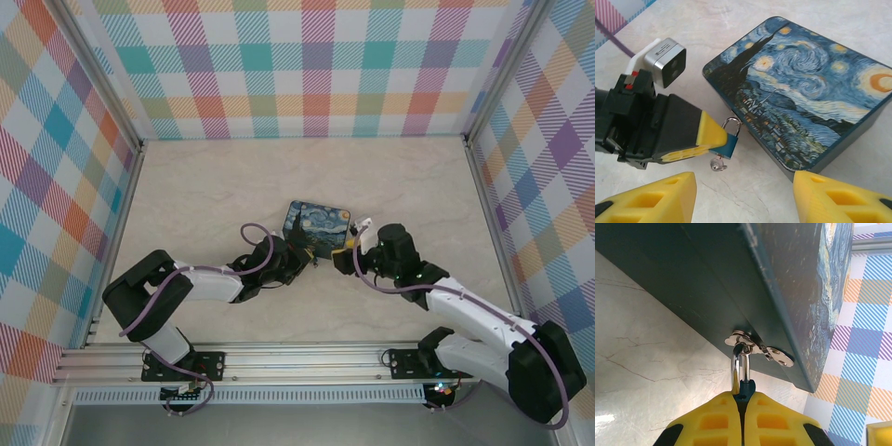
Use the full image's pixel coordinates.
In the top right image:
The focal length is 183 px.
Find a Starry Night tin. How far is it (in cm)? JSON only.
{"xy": [812, 93], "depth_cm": 16.8}
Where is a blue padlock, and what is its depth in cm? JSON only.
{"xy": [730, 144], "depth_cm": 19.4}
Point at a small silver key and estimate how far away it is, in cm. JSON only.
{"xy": [717, 164], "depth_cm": 23.9}
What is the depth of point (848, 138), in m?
0.150
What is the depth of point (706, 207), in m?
0.218
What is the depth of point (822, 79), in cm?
17.2
